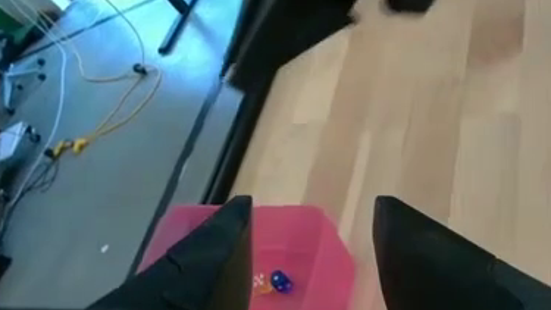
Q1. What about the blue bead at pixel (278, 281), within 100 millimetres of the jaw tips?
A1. nope

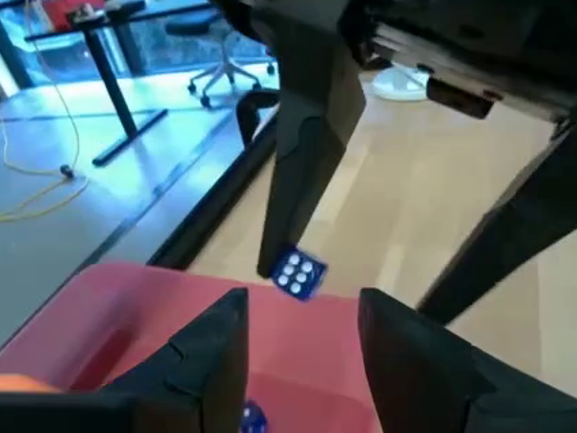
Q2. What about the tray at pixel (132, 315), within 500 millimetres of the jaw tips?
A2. yep

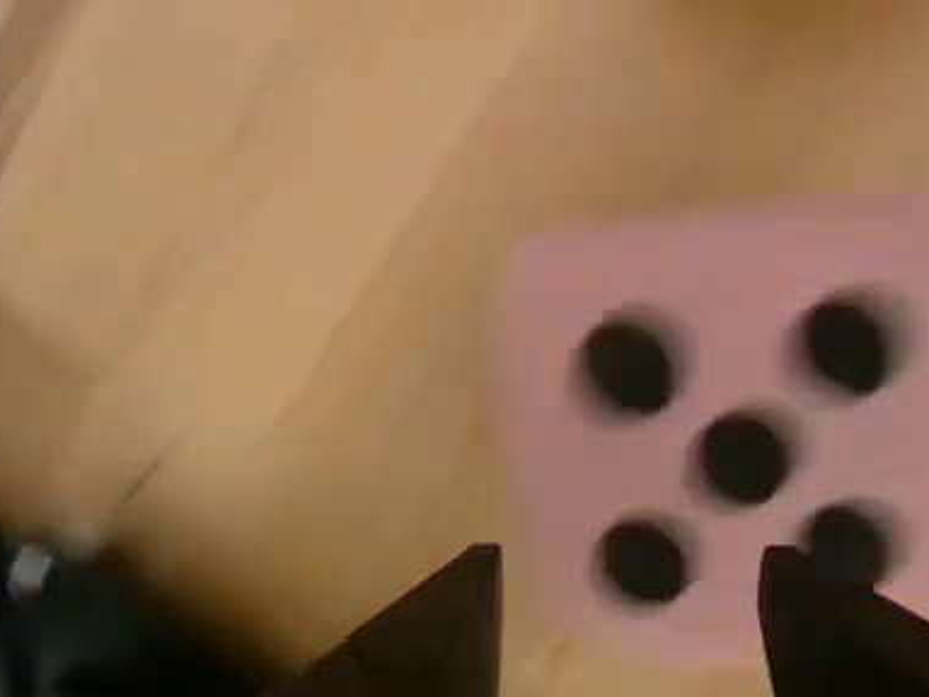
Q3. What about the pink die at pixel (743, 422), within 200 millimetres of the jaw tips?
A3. yep

